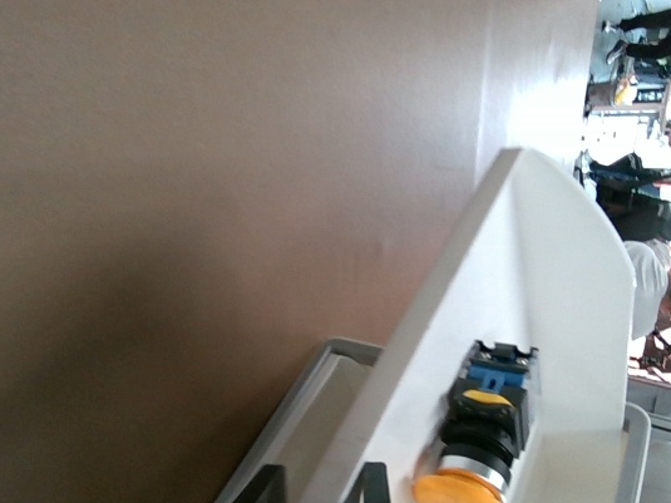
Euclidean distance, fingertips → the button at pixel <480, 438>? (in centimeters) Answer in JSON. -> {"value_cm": 7.0}
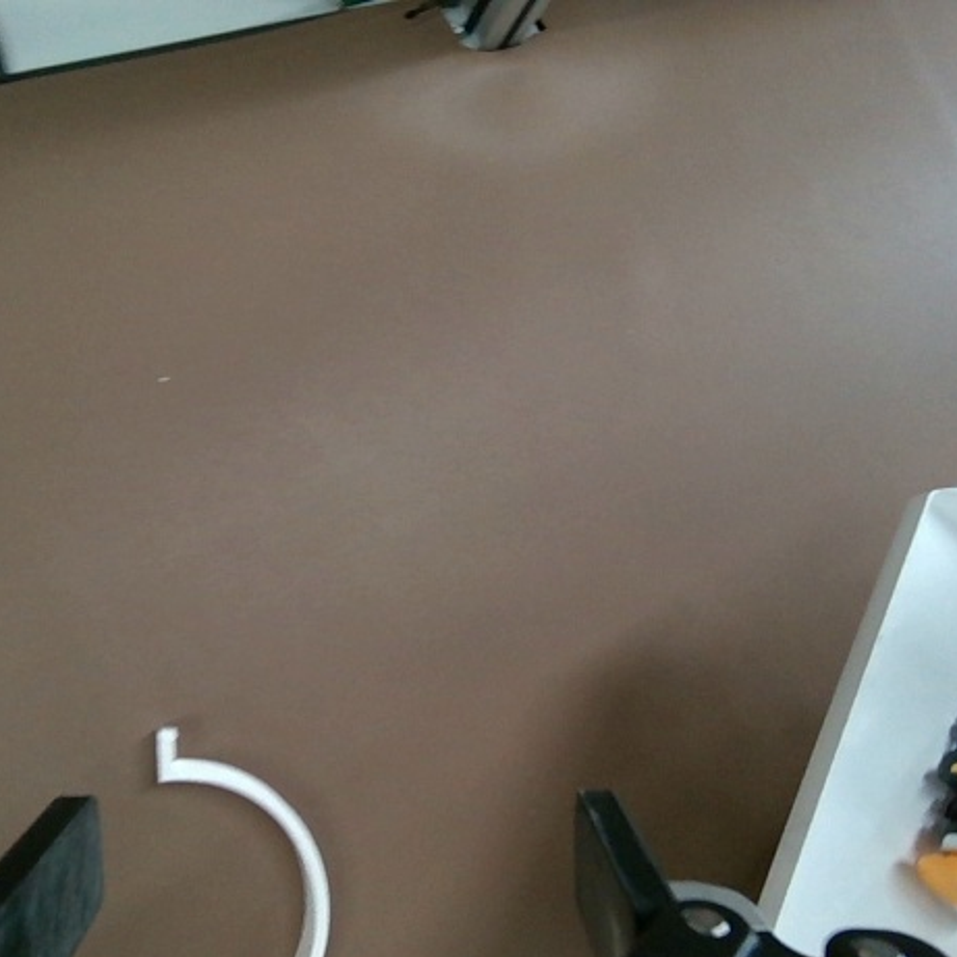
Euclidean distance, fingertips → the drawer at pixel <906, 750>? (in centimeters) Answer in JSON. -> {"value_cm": 33.4}
